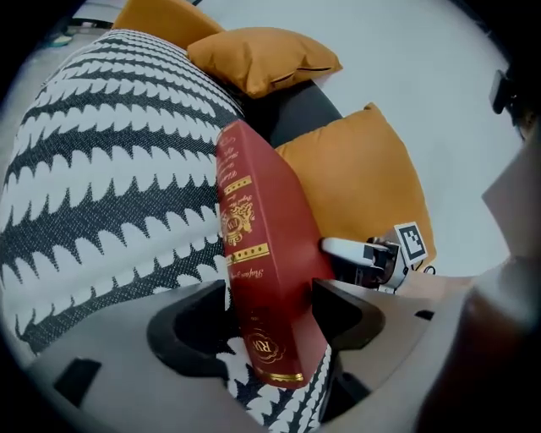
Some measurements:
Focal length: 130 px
* **the spot at [238, 174]/the spot at [287, 136] farther from lens:** spot at [287, 136]
* **the spot at [247, 252] camera distance (centimeters):** 8.0
* **viewer distance to the spot at [221, 160] (centimeters):** 10.7
* **the spot at [319, 180] depth (from camera) (centimeters):** 27.0
